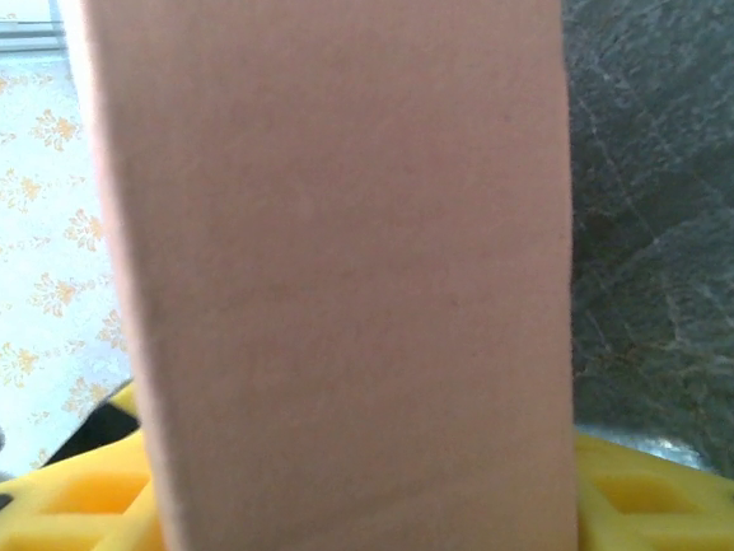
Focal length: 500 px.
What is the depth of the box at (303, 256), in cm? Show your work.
Physical span: about 4.5 cm
Endpoints: (114, 260), (570, 252)
Span in pixels = sqrt((570 - 114)^2 + (260 - 252)^2) = 456 px
Distance = focal length * physical span / span in pixels = 500 * 4.5 / 456 = 4.9 cm
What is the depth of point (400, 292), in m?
0.049
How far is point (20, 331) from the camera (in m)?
0.614
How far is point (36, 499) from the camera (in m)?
0.062
